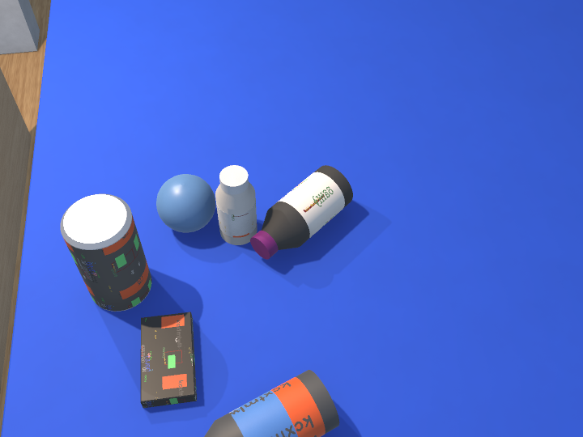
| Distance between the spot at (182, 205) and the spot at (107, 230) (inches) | 4.6 |
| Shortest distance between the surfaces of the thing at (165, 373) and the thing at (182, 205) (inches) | 3.9 |
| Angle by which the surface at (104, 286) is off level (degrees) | 90 |
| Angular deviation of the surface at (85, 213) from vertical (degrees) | 90 |
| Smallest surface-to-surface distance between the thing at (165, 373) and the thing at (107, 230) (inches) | 0.9 |
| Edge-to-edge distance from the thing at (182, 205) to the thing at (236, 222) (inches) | 0.2 |
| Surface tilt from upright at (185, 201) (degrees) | 54 |
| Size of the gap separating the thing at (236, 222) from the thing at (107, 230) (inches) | 3.6 |
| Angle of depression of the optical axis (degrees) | 52 |
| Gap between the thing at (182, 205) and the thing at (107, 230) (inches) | 1.8 |
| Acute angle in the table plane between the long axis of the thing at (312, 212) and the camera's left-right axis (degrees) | 47 |
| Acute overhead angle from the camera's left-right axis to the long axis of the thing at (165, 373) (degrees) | 82 |
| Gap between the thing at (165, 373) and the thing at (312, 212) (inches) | 3.9 |
